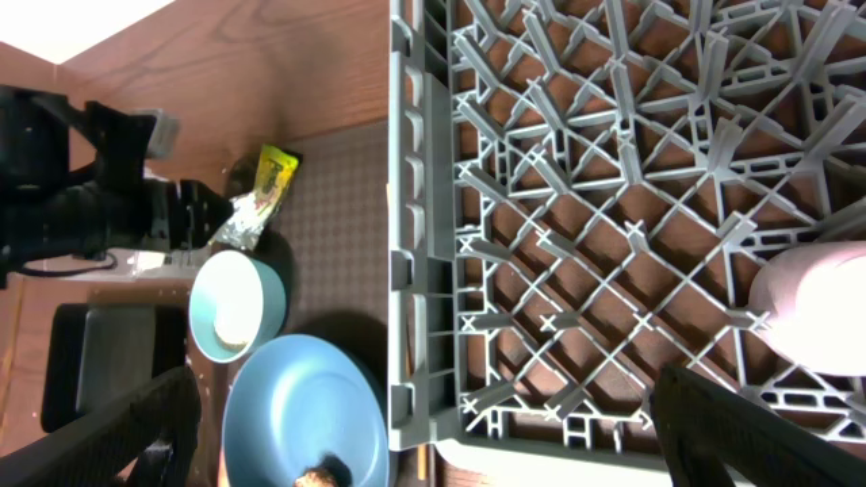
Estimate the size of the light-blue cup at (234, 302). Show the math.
True size ≈ 12.3 cm
Opposite edges: (190, 331), (278, 274)
Apparent size = √((278 − 190)² + (331 − 274)²) = 105 px
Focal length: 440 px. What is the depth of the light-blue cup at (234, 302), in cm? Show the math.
Distance = focal length × true size / apparent size = 440 × 12.3 / 105 = 51.5 cm
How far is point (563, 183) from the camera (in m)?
0.335
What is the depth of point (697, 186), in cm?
30.5
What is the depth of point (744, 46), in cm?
29.8
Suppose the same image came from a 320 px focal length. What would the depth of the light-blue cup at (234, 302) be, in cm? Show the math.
Distance = focal length × true size / apparent size = 320 × 12.3 / 105 = 37.5 cm
